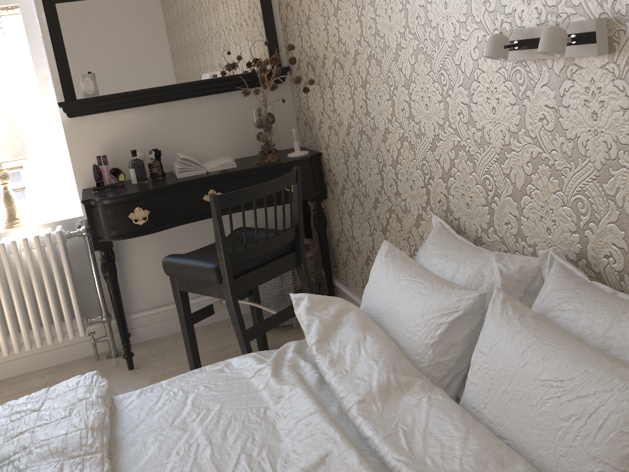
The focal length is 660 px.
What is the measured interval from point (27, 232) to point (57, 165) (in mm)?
418

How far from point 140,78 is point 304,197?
3.21ft

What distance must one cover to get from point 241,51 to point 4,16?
1.14 meters

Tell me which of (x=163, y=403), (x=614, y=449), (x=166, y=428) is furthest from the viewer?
(x=163, y=403)

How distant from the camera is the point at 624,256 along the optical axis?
4.50ft

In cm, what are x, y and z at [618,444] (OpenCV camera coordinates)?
(46, 32, 103)

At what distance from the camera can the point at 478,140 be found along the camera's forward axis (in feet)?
5.90

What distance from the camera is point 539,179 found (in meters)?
1.58

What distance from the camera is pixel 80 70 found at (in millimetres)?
3065

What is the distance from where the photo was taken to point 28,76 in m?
3.24

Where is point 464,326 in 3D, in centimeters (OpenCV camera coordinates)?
(35, 21, 154)

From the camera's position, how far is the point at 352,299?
3.19 m

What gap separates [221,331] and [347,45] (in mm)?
1604

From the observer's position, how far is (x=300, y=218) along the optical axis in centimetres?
268

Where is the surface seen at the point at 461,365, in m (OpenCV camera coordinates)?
(0.34, 0.30, 1.57)

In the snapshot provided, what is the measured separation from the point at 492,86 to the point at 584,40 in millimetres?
393

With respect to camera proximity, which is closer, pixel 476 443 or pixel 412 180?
pixel 476 443

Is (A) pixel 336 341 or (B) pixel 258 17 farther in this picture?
(B) pixel 258 17

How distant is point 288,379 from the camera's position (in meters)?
1.67

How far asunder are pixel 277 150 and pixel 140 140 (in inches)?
26.5

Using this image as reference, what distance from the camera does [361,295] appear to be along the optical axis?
3.07 m

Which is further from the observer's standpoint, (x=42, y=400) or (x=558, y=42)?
(x=42, y=400)

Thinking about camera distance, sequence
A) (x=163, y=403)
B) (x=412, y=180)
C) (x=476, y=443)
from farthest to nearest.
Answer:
(x=412, y=180) > (x=163, y=403) > (x=476, y=443)
